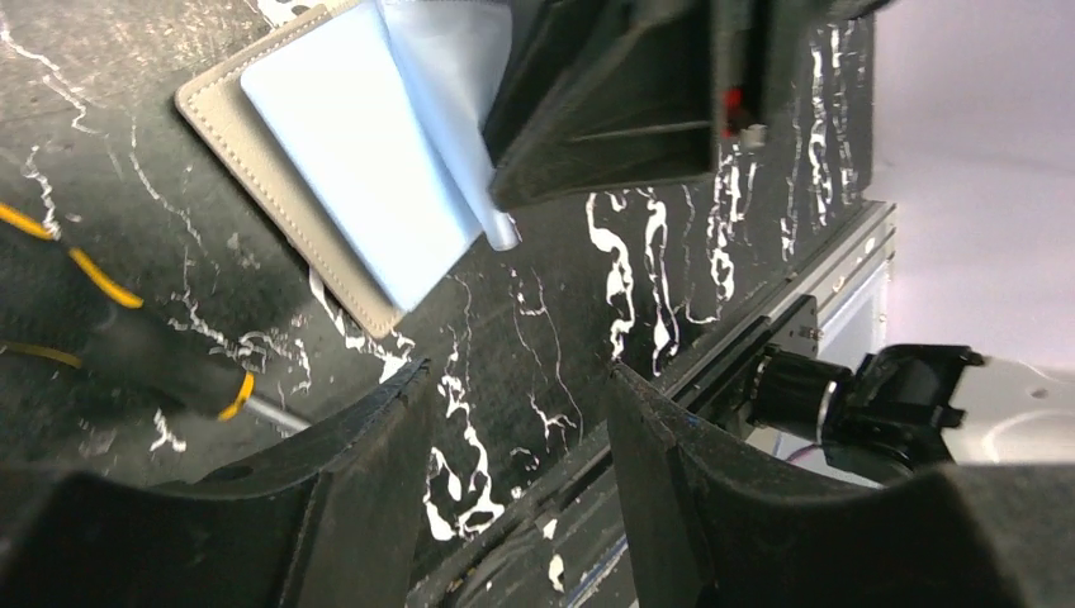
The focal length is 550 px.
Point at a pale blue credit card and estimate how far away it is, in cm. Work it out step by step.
Location: (322, 88)
Endpoints: (302, 35), (440, 279)
Size in pixels = √((440 - 302)² + (279 - 35)²) = 280 px
True size ≈ 9.6 cm
Distance from the camera = focal length × true size / size in pixels = 550 × 9.6 / 280 = 18.9 cm
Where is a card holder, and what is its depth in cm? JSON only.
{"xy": [218, 110], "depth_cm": 16.8}
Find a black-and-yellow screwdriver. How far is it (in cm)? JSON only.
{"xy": [76, 322], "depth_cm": 13.8}
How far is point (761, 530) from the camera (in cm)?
5.3
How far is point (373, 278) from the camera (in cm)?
20.8
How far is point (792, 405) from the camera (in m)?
0.403
